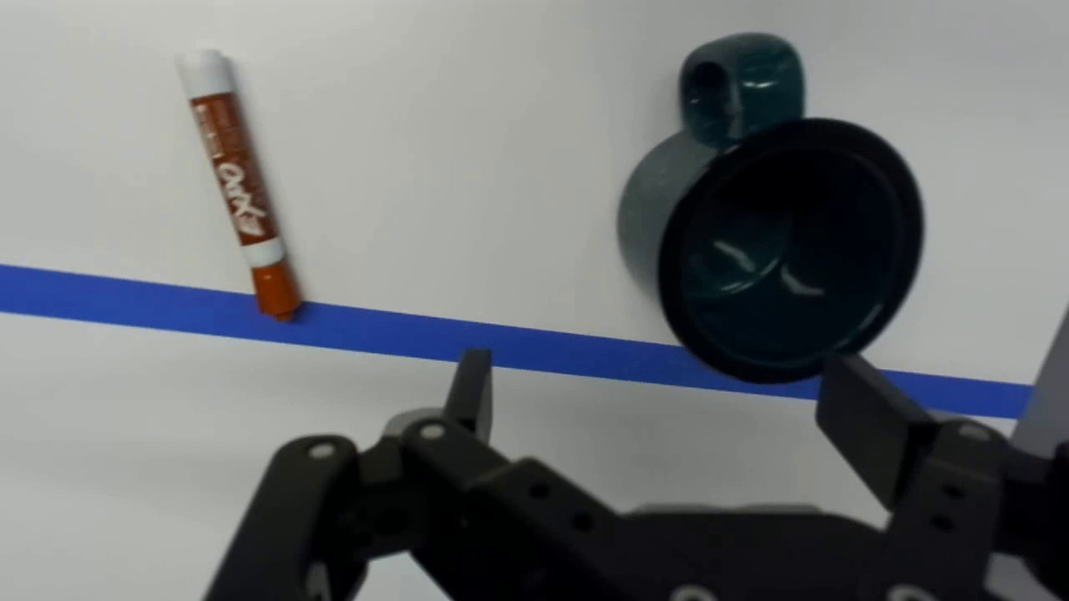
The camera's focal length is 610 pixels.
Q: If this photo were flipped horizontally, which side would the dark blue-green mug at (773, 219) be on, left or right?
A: Left
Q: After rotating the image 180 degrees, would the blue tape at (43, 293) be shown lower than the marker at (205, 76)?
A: No
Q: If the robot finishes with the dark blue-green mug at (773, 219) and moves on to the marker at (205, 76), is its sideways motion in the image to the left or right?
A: Left
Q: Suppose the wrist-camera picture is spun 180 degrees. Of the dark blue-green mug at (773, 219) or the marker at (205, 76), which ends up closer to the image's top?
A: The dark blue-green mug
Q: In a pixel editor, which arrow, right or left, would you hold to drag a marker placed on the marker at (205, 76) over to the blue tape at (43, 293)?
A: Left
